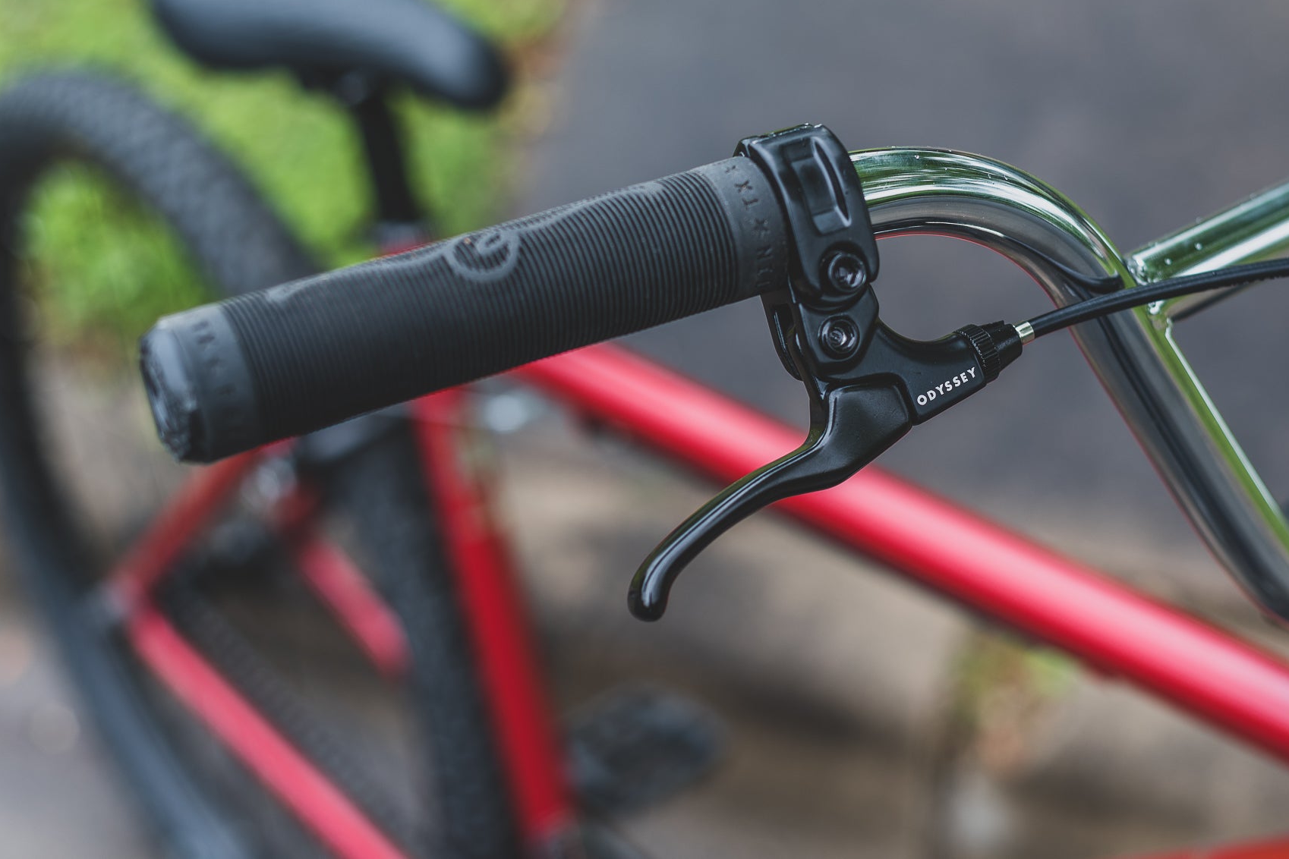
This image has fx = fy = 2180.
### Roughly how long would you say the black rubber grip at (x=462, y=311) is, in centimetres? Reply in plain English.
Estimated 13.4 centimetres.

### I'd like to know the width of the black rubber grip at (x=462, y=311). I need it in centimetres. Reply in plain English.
I'd say 2.9 centimetres.

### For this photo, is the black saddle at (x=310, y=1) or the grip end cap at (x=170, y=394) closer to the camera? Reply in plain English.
The grip end cap sits closer.

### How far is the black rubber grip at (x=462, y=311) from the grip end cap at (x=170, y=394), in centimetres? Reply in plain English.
Close to 6.0 centimetres.

